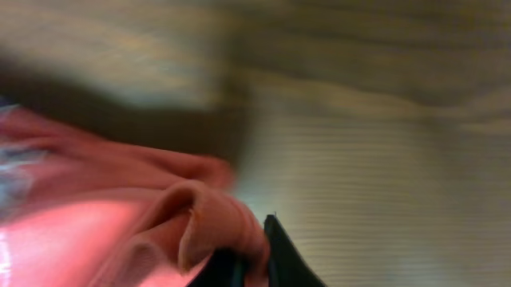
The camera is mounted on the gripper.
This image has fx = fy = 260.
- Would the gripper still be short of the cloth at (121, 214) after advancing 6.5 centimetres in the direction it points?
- nope
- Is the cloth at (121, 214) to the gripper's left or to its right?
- Confirmed: left.
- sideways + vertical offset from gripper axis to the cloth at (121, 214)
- Go 7.5 centimetres left and 2.7 centimetres down.
